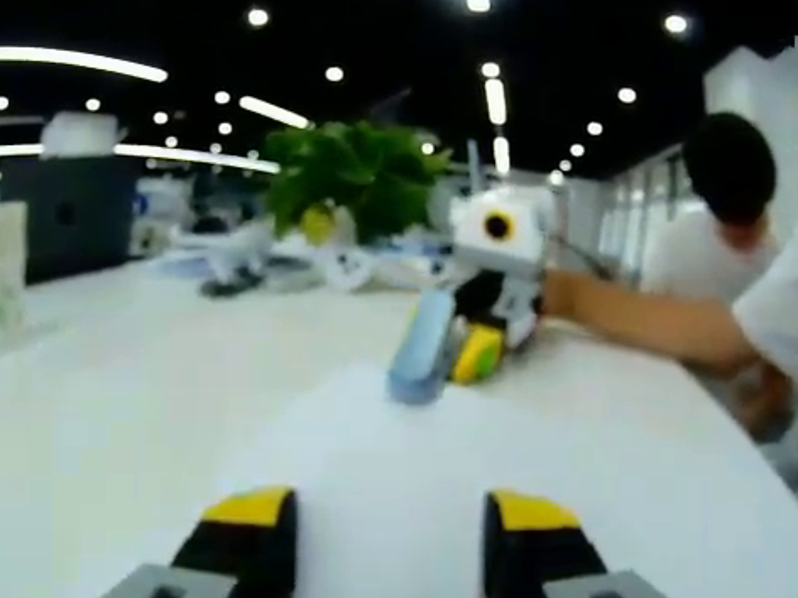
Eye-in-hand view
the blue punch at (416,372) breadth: 2.4 cm.
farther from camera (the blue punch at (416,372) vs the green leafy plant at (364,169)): The green leafy plant.
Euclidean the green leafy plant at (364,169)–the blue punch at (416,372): 36.2 cm.
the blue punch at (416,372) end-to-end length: 6.9 cm.
